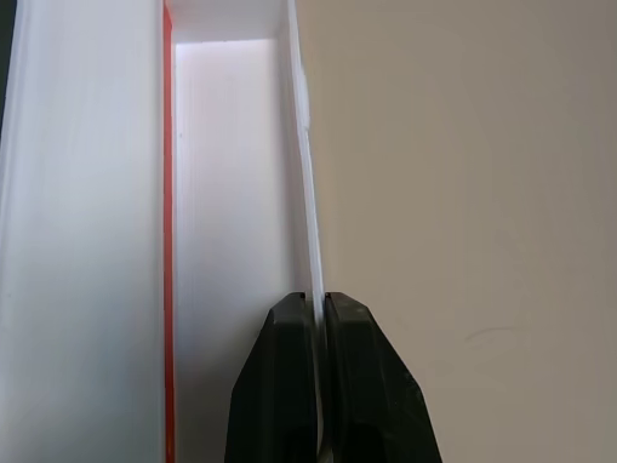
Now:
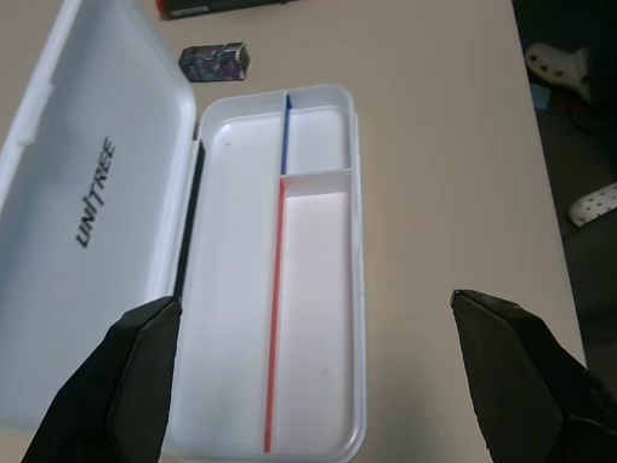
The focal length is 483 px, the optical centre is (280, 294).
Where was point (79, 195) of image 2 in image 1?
out of view
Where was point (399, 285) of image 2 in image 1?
[515, 280]
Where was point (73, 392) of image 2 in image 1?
on the gripper
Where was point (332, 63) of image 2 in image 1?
out of view
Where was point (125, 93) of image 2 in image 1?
out of view
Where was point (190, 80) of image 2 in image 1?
out of view
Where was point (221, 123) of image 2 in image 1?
out of view
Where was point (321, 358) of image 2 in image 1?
hidden
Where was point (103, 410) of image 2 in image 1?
on the gripper
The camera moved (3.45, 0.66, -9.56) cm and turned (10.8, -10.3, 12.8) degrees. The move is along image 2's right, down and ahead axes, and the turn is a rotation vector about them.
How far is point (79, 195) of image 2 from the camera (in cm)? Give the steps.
Same point in image 1: out of view, so can't triangulate
Depth ≈ 18.6 cm
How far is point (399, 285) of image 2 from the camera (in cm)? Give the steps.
Same point in image 1: (515, 280)
Lens distortion: small
Corrected for the turn = (515, 280) rotated by (-10.8, 10.3, -12.8) degrees = (634, 306)
Disparity in x = 634 − 399 = 235 px
Pixels from centre = 634 − 280 = 354 px
Depth = (focal length × move right − pixels from centre × move ahead) / disparity = (483 × 3.45 − 354 × (-9.56)) / 235 = (1666.35 − (-3384.24)) / 235 = 5050.59 / 235 = 21.5 cm
